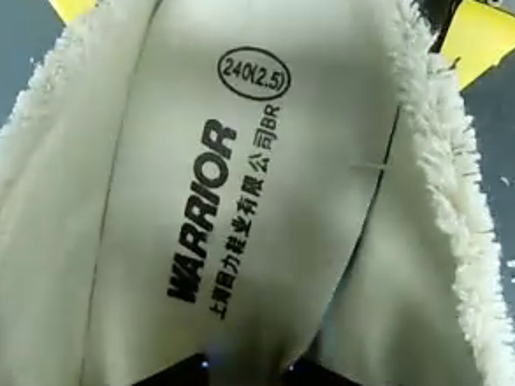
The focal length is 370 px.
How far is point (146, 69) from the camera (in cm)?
8.6
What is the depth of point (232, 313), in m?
0.10
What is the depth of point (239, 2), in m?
0.07
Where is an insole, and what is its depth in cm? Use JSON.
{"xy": [262, 111], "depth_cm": 8.5}
